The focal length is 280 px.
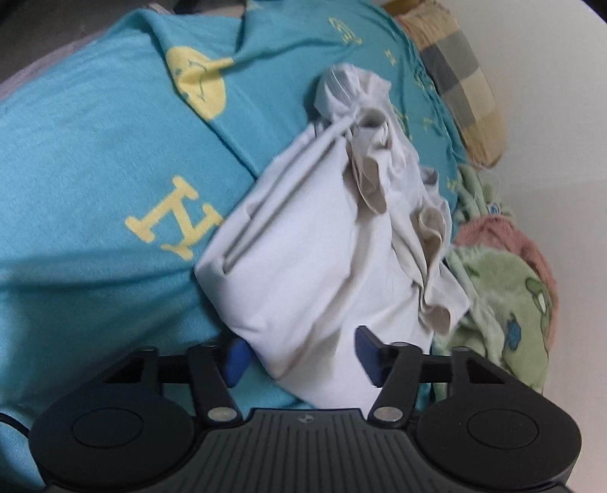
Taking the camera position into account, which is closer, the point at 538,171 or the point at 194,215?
the point at 194,215

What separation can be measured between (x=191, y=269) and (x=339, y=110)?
189 millimetres

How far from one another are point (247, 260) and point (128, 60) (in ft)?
0.55

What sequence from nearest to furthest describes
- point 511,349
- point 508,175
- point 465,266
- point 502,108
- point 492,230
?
1. point 511,349
2. point 465,266
3. point 492,230
4. point 502,108
5. point 508,175

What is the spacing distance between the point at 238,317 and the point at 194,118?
129 millimetres

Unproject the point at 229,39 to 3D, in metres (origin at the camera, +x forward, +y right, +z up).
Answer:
(0.188, -0.069, 0.202)

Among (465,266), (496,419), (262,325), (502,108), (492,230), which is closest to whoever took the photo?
(496,419)

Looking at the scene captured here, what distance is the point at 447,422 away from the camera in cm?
5.2

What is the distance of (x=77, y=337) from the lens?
0.10m

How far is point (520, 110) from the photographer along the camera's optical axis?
86.0cm

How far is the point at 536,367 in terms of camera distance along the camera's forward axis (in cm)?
40.3

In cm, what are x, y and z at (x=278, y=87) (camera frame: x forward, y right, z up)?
(22.1, -2.5, 16.0)

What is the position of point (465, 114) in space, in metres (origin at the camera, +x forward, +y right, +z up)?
(0.796, 0.575, 0.538)

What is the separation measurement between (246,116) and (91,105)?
11.3cm

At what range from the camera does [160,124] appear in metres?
0.14

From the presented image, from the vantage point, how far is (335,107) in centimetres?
22.9

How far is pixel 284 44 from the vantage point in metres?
0.22

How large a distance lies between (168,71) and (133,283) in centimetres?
14.6

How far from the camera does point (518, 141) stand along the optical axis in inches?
38.32

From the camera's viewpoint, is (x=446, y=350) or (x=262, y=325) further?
(x=446, y=350)

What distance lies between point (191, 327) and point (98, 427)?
0.332 ft

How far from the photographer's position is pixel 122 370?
0.251 ft
